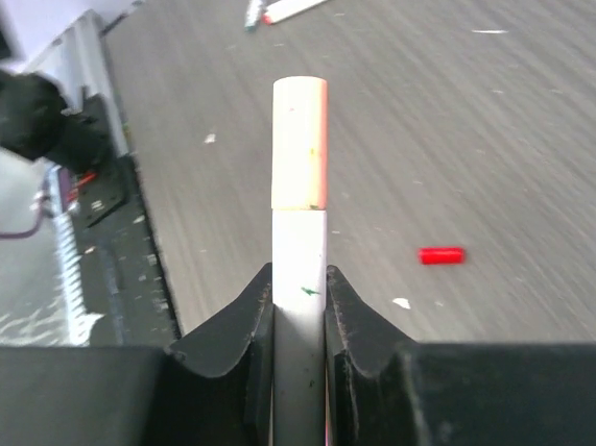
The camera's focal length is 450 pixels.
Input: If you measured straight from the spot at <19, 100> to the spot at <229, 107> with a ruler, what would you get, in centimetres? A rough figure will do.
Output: about 21 cm
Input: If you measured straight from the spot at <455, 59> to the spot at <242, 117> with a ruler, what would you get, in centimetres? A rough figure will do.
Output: about 22 cm
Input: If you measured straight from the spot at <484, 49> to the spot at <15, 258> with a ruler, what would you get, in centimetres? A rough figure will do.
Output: about 60 cm
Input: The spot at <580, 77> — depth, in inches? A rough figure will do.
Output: about 13 in
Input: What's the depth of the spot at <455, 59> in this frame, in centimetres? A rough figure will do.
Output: about 38 cm
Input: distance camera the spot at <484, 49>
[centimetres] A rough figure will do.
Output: about 37 cm
